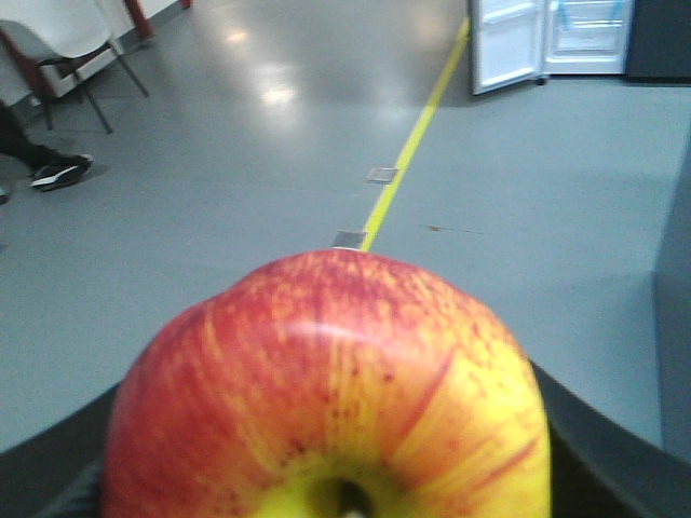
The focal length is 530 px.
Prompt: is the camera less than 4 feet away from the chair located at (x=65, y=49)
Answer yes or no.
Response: no

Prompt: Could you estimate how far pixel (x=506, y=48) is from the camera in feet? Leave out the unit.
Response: 8.3

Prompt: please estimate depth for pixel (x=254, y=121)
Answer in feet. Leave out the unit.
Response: 9.8

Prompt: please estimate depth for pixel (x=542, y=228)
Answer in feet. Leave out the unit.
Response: 6.3

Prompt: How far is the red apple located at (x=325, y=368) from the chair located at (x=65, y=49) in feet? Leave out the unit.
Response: 11.3

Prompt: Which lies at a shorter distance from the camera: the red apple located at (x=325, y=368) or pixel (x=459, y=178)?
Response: red apple located at (x=325, y=368)

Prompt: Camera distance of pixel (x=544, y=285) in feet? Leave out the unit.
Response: 5.6

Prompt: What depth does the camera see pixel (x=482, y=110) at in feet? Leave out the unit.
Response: 8.6

